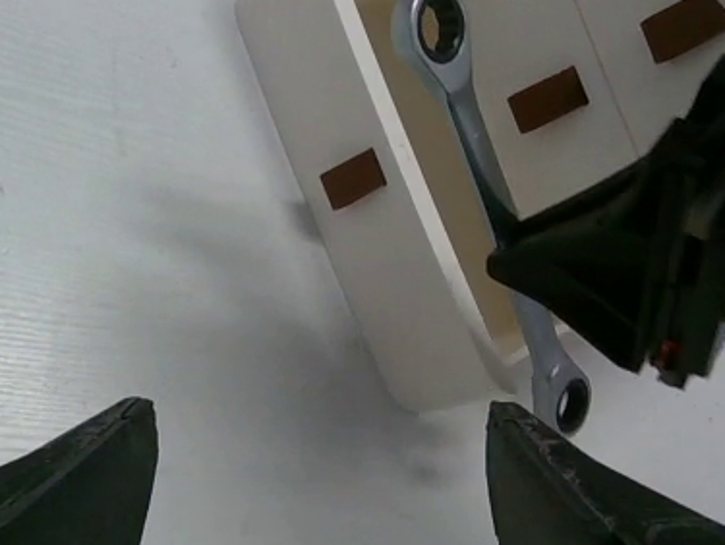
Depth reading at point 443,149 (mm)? 509 mm.
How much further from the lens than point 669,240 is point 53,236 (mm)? 91 mm.
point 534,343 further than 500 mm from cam No.
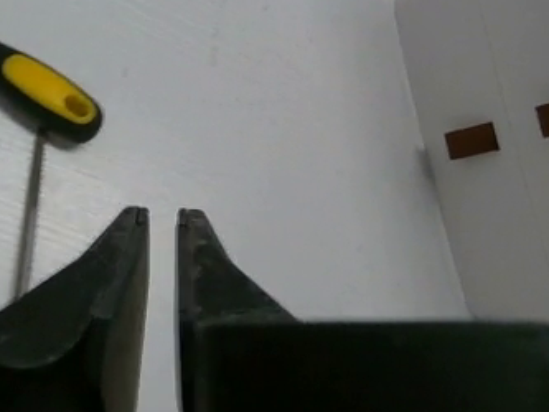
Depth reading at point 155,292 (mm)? 378 mm.
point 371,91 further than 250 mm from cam Yes.
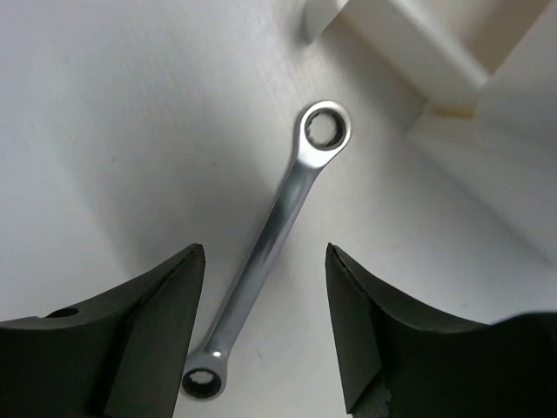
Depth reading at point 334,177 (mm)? 217 mm.
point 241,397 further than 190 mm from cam Yes.
